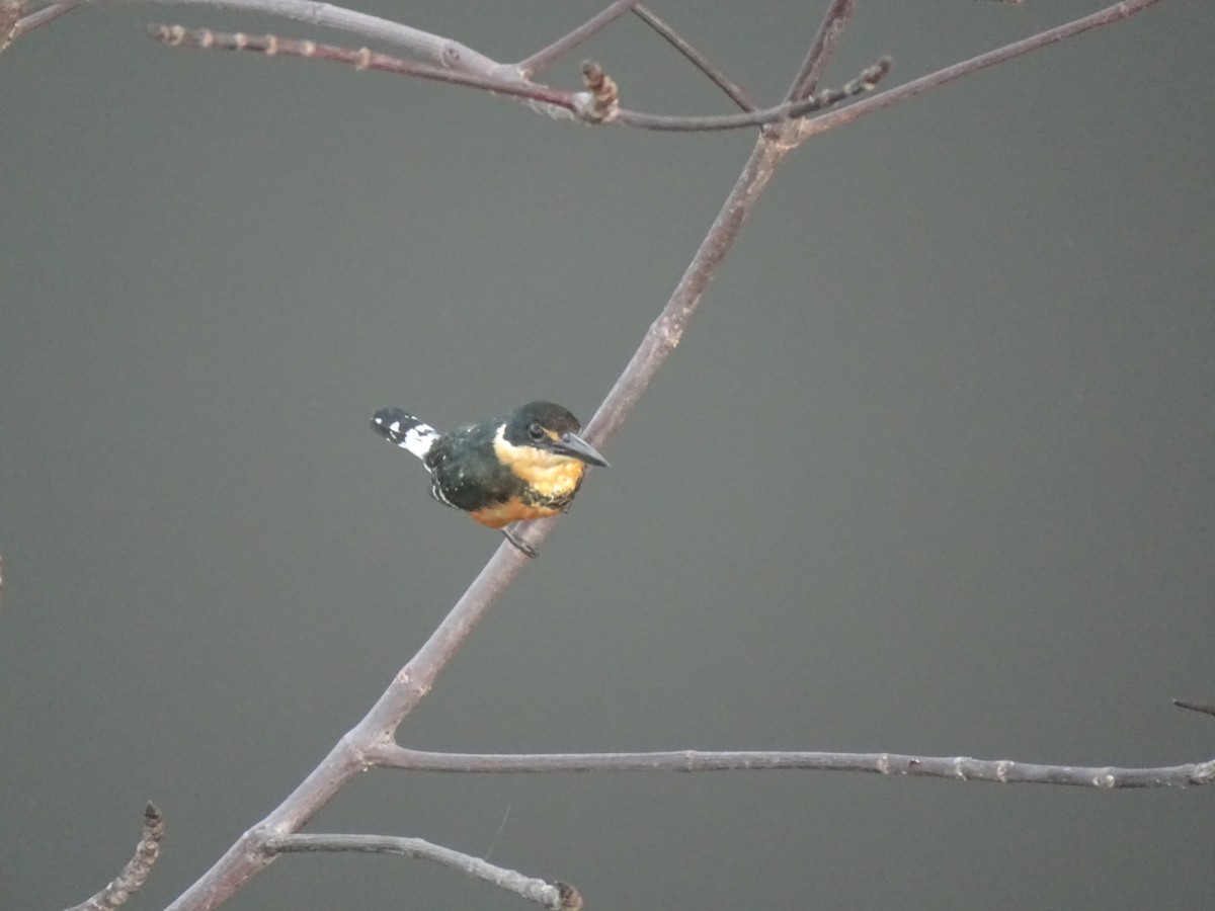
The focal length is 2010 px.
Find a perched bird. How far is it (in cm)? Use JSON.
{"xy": [498, 463], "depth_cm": 90.7}
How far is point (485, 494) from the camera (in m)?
0.92
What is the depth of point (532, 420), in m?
0.89
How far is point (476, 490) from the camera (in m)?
0.92
